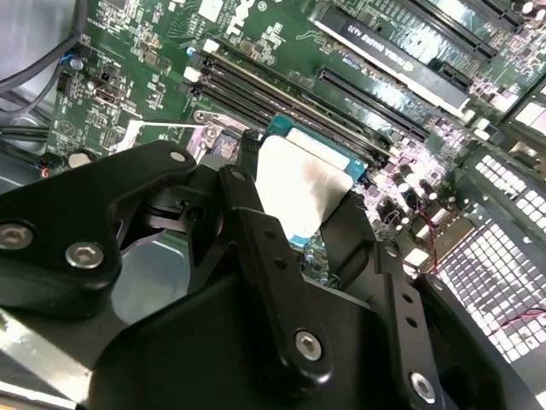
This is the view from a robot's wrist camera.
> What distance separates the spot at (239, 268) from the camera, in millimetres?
Looks like 83mm.
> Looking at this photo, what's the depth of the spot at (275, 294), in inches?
Around 2.7in.
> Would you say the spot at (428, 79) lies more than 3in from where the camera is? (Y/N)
Y
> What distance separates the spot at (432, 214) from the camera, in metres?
Roughly 0.268m from the viewpoint.
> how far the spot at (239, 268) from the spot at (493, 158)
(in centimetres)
That's roughly 22.4cm.
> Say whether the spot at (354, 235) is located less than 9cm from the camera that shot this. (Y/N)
N
